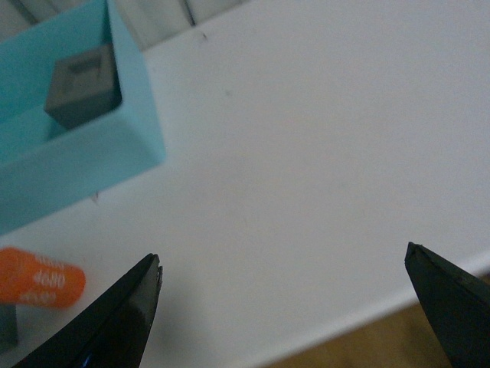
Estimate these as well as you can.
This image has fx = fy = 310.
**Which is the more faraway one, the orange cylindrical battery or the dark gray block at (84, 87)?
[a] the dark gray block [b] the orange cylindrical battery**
a

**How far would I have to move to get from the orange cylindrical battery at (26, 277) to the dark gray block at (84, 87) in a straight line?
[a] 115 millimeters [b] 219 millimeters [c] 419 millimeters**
b

